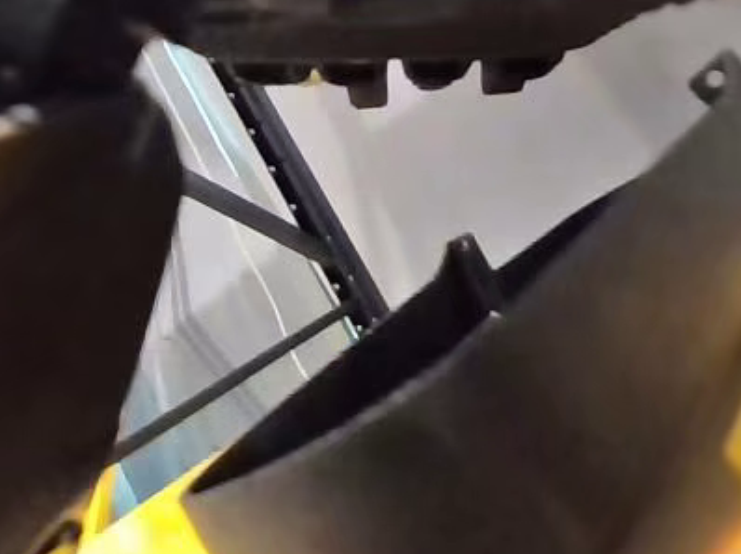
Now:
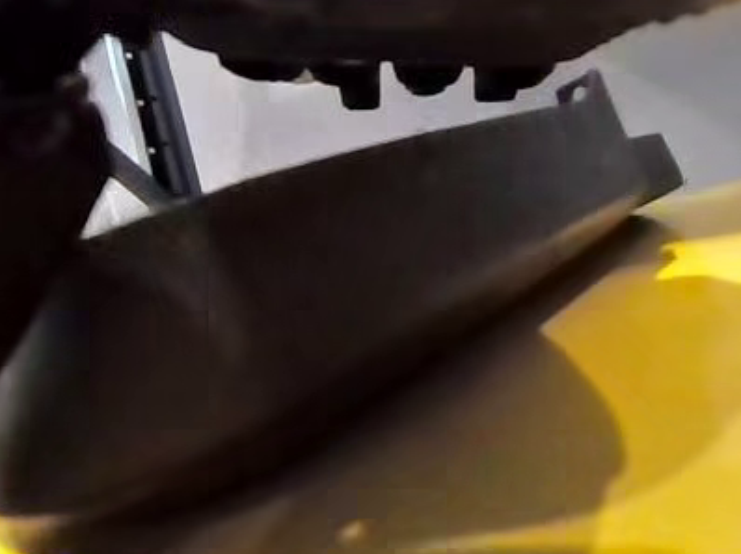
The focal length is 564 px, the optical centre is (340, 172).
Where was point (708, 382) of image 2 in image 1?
out of view
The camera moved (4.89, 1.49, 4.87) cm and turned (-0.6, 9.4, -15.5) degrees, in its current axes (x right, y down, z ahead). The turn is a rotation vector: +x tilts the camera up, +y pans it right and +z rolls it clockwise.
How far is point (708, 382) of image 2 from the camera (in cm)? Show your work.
Match in image 1: out of view, so can't triangulate
Estimated depth ~ 7.1 cm
